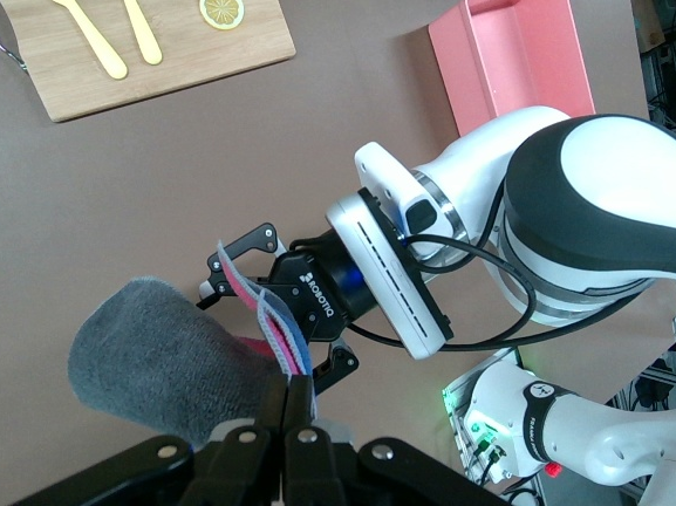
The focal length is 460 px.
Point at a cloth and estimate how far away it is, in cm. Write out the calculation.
Pixel: (162, 354)
Opposite edges: (132, 420), (208, 315)
Size in pixels = √((208 - 132)² + (420 - 315)²) = 130 px
Physical size ≈ 5.6 cm
Depth = focal length · physical size / size in pixels = 460 · 5.6 / 130 = 19.8 cm
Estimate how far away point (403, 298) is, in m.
0.31
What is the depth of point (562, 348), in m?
0.96
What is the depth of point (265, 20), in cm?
63.4
